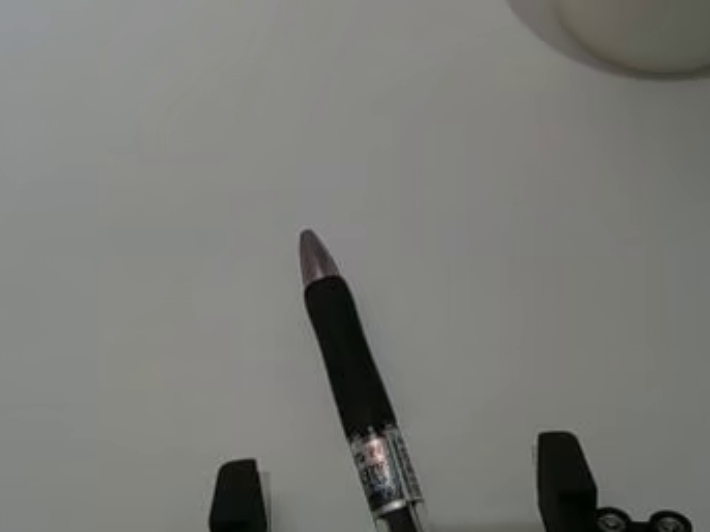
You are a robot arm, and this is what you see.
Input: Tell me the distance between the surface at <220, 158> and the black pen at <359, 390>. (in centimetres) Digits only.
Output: 7.0
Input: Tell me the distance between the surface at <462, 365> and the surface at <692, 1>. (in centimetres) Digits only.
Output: 10.2
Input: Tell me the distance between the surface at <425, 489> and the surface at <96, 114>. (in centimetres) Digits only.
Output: 12.7
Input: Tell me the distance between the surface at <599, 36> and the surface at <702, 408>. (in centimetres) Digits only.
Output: 9.7
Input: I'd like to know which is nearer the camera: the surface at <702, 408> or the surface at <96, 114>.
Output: surface at <702, 408>
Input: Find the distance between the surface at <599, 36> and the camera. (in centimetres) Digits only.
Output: 21.0
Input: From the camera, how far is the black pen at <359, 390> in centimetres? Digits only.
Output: 18.4
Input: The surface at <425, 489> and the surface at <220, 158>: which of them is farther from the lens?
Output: surface at <220, 158>
